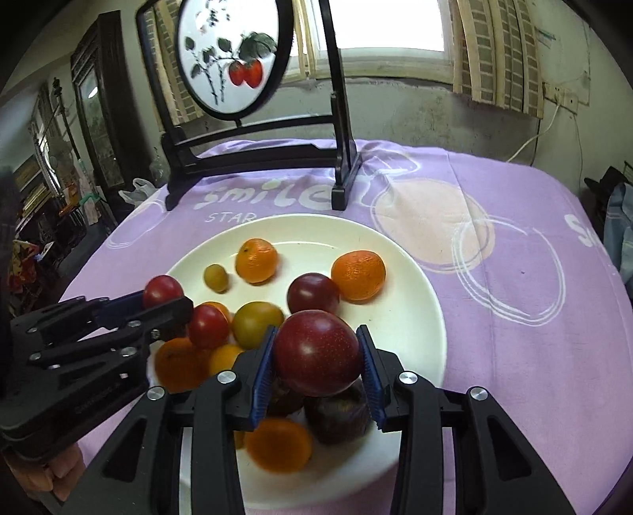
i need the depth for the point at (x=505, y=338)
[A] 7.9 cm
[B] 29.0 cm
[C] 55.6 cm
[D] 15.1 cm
[D]
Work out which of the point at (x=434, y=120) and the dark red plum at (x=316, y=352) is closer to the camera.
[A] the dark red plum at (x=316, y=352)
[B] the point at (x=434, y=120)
[A]
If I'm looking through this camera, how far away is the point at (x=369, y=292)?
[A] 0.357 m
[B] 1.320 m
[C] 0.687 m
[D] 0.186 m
[D]
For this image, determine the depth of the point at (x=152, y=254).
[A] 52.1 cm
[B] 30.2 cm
[B]
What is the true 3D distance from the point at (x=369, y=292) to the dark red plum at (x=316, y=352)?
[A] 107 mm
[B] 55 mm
[A]
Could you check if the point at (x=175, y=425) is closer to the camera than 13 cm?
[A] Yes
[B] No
[A]
